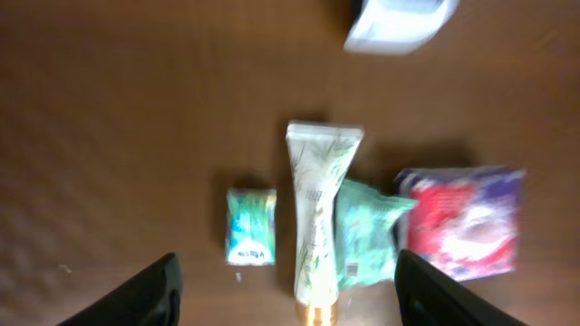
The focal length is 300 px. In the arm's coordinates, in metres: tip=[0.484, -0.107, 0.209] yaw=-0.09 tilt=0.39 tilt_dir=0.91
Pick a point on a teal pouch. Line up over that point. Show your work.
Teal pouch: pixel (369, 211)
Where the gripper would land: (244, 167)
Error right in the picture ≈ 0.127 m
Error up in the picture ≈ -0.044 m
Picture right, in the arm's axes = (cos(yaw), sin(yaw)) = (cos(-0.09), sin(-0.09)) = (0.996, -0.090)
Picture up, in the arm's axes = (-sin(yaw), cos(yaw)) = (0.090, 0.996)
Move = error right × picture right + error up × picture up = 0.127 × (0.996, -0.090) + (-0.044) × (0.090, 0.996) = (0.123, -0.055) m
New position = tip + move = (0.484, -0.107) + (0.123, -0.055) = (0.607, -0.162) m
Distance to move = √(0.123² + (-0.055)²) = 0.135 m
Lined up already (within 0.02 m)? 0.135 ≥ 0.02, so no
